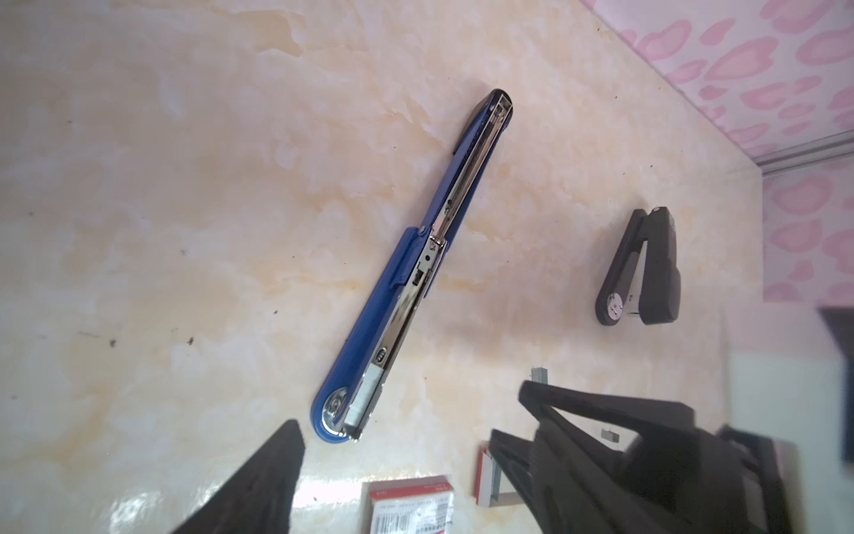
**Question:** Which is horizontally closer to the left edge of the image, the blue stapler at (351, 390) or the black stapler at (642, 290)?
**Answer:** The blue stapler

**Question:** If the gripper moved left, as seen from its wrist camera, would that carry it toward the black stapler at (642, 290)?
**Answer:** No

